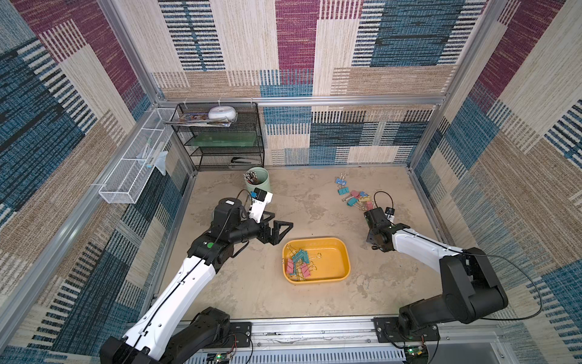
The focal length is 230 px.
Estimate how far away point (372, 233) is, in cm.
85.5
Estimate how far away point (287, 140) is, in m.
1.146
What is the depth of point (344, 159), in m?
1.251
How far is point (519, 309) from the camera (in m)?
0.693
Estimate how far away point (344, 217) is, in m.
1.034
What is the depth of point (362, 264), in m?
0.899
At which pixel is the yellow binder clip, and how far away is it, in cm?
(300, 276), 84.7 cm
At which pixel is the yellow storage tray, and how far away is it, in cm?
(333, 265), 89.1 cm
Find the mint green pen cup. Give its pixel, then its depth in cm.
(263, 183), 96.3 cm
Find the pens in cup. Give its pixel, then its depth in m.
(251, 176), 0.954 m
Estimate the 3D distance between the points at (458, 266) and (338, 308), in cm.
46.8
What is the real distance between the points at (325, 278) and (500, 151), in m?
0.709
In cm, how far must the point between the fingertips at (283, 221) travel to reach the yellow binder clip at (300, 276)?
25.9
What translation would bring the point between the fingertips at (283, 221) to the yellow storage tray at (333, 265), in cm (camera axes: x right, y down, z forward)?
18.7, 19.3, 16.7
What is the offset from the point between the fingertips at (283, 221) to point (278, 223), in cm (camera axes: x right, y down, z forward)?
-1.0, -0.8, -10.1
